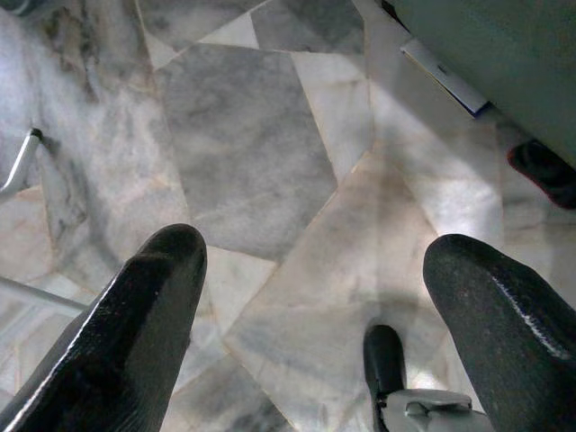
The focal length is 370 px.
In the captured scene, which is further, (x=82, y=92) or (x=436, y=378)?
(x=82, y=92)

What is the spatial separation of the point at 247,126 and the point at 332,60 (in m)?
0.218

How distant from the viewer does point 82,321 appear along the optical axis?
0.060 m

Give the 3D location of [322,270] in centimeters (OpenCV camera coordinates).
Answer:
(5.8, 10.2, 66.3)

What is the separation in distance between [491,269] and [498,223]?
0.655 meters

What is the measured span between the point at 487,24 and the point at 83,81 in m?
0.795

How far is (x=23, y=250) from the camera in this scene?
2.484 feet

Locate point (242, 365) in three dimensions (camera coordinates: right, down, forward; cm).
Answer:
(-8.6, 27.1, 65.0)

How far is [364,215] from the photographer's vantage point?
2.211 ft

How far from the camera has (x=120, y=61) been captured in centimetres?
80.7

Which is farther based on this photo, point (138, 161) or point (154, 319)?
point (138, 161)

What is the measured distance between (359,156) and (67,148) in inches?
24.36

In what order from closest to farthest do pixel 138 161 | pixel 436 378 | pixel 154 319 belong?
1. pixel 154 319
2. pixel 436 378
3. pixel 138 161

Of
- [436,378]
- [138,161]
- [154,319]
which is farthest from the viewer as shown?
[138,161]

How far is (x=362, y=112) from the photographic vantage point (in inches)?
28.10

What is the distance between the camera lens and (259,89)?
74.4 centimetres

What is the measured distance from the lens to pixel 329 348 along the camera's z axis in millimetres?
637

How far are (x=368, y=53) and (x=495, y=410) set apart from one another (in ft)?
2.501

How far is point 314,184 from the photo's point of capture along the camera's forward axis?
2.284 ft

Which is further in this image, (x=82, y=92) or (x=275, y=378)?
(x=82, y=92)

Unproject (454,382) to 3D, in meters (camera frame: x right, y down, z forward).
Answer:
(0.273, 0.280, 0.605)

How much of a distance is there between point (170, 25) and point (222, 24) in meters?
0.122

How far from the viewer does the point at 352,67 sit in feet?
2.403
